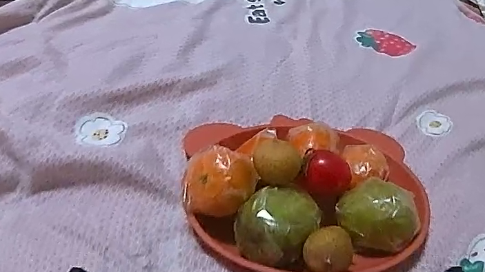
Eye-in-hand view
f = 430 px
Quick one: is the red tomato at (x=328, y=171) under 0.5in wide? no
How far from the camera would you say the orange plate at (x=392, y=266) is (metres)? ~0.225m
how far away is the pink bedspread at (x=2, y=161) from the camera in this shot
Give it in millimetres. ~235mm
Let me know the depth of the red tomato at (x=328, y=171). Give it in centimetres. ~25.1cm
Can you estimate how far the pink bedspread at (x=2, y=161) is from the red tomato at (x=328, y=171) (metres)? ~0.206m
